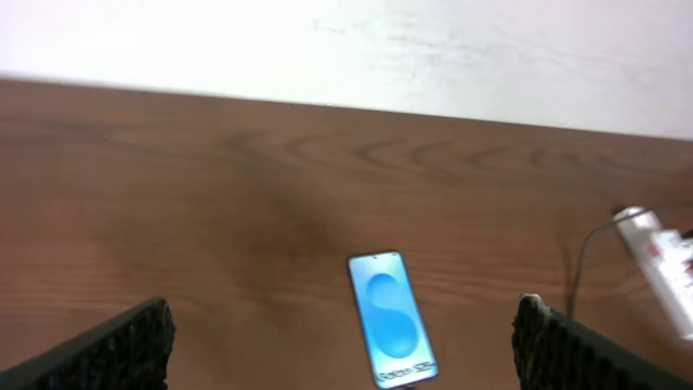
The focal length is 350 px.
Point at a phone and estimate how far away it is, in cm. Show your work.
Pixel: (403, 361)
Edge pixels: (361, 325), (418, 311)
Apparent size = sqrt((418 - 361)^2 + (325 - 311)^2) = 59 px
Real size ≈ 7.3 cm
Distance = focal length * real size / apparent size = 350 * 7.3 / 59 = 43.3 cm
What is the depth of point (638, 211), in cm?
58.4
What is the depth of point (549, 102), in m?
0.66
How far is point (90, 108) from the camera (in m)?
0.51
